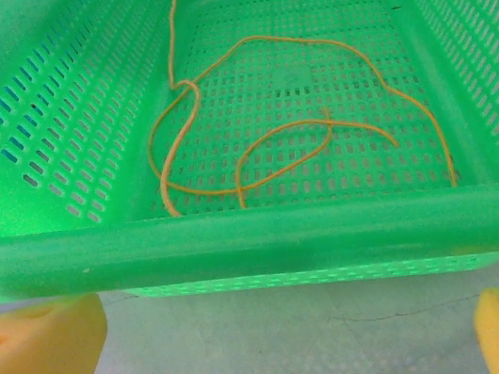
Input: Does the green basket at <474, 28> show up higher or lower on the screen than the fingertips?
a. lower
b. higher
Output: b
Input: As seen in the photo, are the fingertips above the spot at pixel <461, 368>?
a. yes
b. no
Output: a
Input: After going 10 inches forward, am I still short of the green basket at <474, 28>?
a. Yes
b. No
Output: b
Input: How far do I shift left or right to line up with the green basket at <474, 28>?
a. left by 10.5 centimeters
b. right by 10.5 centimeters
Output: b
